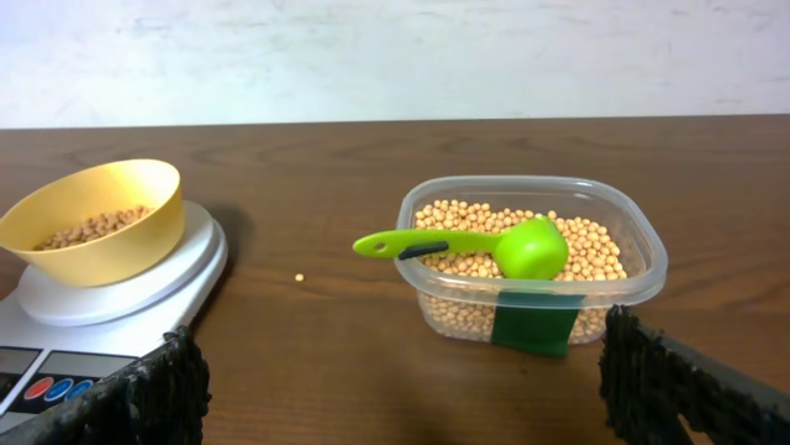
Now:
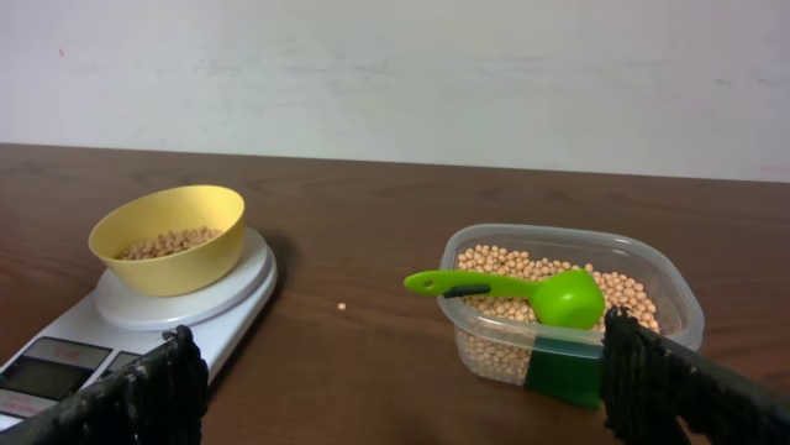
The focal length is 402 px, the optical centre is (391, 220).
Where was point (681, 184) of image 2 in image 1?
[641, 123]
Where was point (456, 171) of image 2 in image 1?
[414, 125]
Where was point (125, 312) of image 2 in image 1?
[54, 307]
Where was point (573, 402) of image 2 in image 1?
[541, 352]
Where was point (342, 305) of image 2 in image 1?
[300, 276]
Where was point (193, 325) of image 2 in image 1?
[137, 313]
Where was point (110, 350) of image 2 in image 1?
[40, 351]
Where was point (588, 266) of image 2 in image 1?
[551, 213]
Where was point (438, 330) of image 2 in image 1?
[402, 293]
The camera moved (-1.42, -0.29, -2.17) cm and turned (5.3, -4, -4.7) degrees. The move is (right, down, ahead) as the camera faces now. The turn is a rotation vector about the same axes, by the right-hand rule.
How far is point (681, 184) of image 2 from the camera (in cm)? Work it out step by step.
Match in image 1: (641, 123)
Lens distortion: small
Corrected for the turn = (641, 123) rotated by (-5.3, 4, 4.7) degrees = (683, 180)
Disparity in y = 180 - 184 = -4 px, too small to triangulate
Depth by eye ~ 53.6 cm
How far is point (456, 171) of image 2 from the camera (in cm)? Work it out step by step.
Match in image 1: (414, 125)
Lens distortion: small
Corrected for the turn = (414, 125) rotated by (-5.3, 4, 4.7) degrees = (448, 166)
Disparity in x = 448 - 456 = -8 px, too small to triangulate
Depth by eye ~ 59.9 cm
